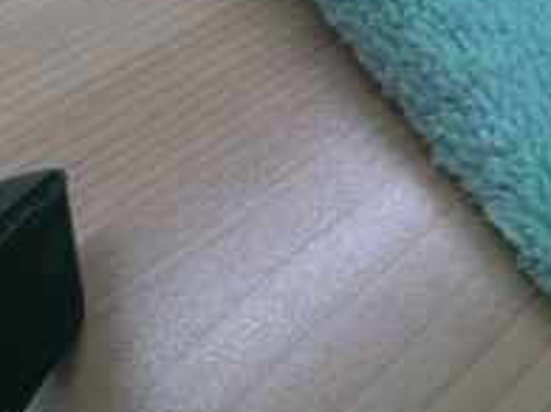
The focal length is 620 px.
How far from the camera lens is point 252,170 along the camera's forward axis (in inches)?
4.27

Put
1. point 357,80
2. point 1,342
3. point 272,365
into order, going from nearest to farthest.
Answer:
point 1,342 < point 272,365 < point 357,80

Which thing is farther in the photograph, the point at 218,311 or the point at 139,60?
the point at 139,60

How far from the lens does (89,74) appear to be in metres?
0.12

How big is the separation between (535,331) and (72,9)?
0.344 ft

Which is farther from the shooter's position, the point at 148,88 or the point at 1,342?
the point at 148,88

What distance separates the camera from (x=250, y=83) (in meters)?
0.12

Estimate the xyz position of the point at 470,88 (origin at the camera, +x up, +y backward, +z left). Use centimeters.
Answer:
(1.8, -9.3, -3.0)

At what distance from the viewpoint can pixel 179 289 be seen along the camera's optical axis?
10.1 cm

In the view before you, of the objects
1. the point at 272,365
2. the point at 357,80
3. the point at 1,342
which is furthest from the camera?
the point at 357,80

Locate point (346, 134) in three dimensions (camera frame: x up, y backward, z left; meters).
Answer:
(0.013, -0.111, -0.013)

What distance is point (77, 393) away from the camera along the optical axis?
0.10 m

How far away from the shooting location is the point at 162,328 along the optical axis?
0.322 feet

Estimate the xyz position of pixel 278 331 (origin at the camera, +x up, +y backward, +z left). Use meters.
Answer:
(-0.020, -0.097, -0.001)

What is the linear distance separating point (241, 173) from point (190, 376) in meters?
0.04

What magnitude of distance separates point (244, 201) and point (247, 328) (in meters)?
0.02

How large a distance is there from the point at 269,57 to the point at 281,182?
0.03 metres

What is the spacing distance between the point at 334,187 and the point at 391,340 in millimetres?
28

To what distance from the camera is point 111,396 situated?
0.310 ft

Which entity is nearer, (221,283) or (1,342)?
(1,342)

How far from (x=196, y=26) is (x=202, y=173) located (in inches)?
1.27

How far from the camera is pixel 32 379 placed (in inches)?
3.07

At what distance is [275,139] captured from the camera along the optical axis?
11.1 cm
